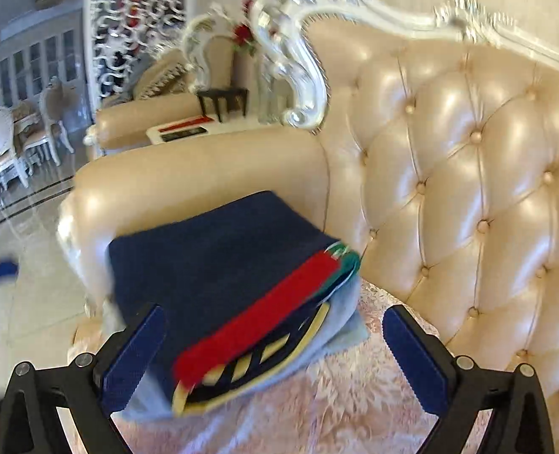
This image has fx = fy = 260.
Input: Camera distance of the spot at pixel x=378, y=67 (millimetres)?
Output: 371 mm
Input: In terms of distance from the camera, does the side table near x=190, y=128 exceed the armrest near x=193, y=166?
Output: yes
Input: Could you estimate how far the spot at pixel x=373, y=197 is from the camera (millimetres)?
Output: 466 mm
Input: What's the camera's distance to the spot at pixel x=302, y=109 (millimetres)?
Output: 461 mm
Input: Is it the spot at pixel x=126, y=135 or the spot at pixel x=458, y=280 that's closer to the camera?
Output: the spot at pixel x=458, y=280
